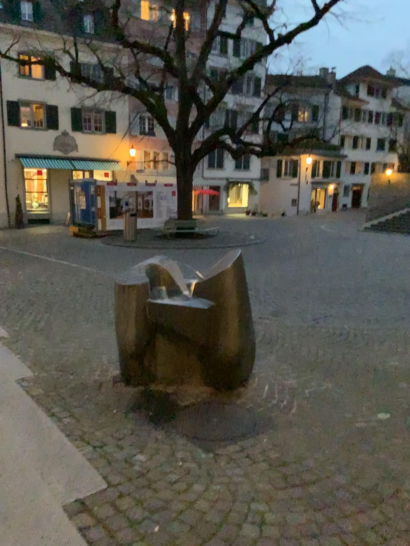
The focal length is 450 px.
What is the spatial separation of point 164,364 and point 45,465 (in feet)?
4.99

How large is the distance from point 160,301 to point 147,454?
4.34ft

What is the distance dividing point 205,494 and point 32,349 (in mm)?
2826

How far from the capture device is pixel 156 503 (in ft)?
7.23

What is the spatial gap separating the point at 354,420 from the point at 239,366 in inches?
37.5

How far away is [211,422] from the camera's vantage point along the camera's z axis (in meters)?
3.27

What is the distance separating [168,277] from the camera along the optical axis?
13.7 ft

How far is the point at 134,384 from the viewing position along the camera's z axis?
12.7 ft

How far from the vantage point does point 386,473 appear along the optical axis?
2.61m

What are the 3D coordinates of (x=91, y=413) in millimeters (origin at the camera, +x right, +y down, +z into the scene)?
(-799, 1046, 3225)

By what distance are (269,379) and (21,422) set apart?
2187 mm

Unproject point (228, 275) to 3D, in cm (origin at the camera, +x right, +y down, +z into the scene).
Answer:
(20, 7, 371)

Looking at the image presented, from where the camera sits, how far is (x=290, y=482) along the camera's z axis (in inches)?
96.8

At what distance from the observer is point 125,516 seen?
209 cm

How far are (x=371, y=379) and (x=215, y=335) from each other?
1.64 m

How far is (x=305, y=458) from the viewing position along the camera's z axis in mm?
2744

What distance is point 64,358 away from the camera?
4.41m

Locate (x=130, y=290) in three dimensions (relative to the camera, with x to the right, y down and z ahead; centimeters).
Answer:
(-62, 19, 380)
